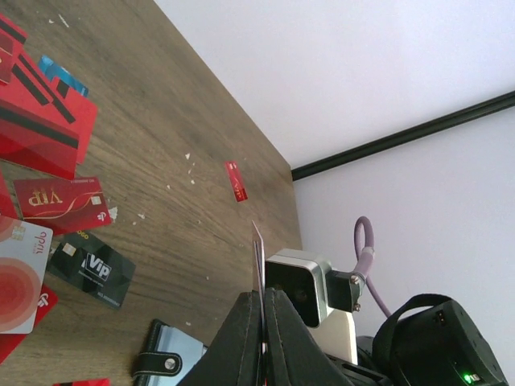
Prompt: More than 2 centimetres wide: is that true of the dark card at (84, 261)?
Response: yes

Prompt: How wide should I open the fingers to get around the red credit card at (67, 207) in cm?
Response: 5.3

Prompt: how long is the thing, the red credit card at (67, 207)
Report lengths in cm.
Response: 8.2

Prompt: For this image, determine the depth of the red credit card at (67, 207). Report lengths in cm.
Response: 29.9

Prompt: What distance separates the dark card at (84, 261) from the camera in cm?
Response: 29.8

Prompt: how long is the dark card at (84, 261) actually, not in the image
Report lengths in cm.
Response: 8.3

